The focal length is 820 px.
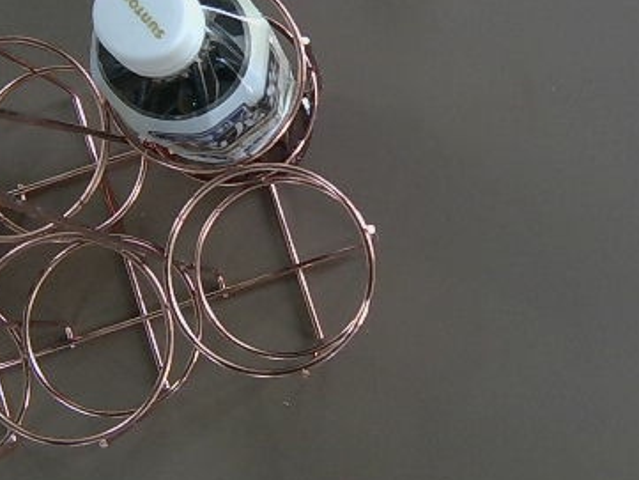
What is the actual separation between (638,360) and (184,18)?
1.030 feet

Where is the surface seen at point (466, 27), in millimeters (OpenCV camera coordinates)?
(81, -117, 446)

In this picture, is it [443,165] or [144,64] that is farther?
[443,165]

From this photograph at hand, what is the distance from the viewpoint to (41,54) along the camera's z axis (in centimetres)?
46.2

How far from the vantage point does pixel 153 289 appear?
453 millimetres

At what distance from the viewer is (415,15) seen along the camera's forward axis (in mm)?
448

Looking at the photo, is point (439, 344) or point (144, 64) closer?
point (144, 64)

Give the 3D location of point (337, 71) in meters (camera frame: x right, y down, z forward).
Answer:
(0.010, -0.093, 0.450)

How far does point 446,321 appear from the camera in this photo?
442mm

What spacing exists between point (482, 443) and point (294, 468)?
100 millimetres

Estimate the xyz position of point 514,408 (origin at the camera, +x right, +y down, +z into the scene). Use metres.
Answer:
(0.103, 0.089, 0.439)

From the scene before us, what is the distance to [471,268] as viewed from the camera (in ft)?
1.45

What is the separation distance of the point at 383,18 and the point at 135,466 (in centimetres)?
27.8

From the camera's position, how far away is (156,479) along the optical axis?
0.45 meters

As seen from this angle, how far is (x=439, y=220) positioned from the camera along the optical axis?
444mm

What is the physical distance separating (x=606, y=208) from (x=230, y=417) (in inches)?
9.08

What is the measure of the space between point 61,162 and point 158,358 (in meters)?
0.12

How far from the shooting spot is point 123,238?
16.38 inches

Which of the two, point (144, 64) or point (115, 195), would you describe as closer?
point (144, 64)

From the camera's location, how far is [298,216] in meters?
0.45

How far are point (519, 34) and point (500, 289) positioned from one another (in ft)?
0.46
